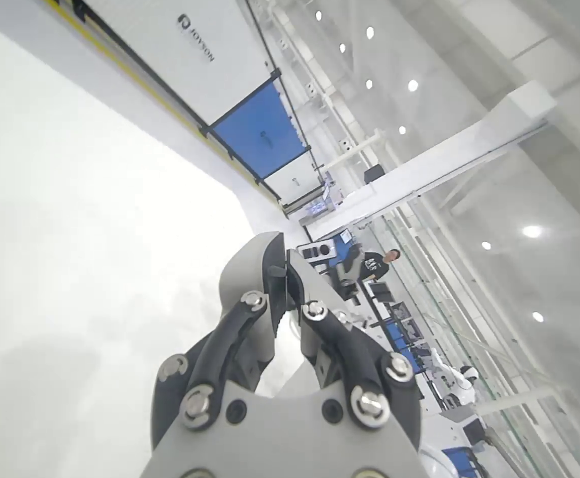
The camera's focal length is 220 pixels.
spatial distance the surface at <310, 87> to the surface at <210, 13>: 11.3 feet
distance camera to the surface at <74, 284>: 0.7 feet
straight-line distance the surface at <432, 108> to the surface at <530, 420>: 16.4 feet
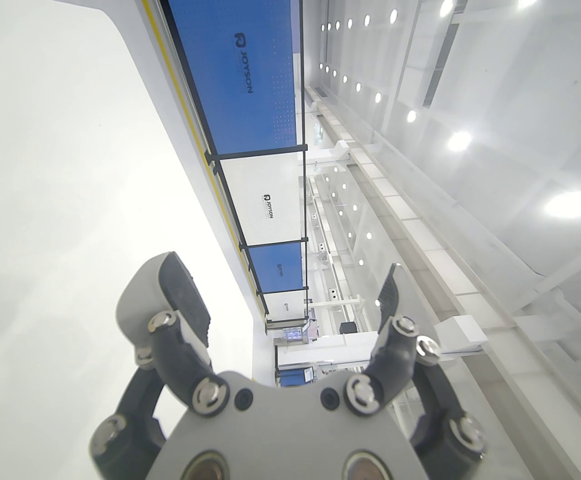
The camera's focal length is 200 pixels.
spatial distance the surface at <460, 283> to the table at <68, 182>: 13.3 feet
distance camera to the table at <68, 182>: 0.6 feet
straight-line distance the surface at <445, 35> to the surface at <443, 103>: 2.7 feet
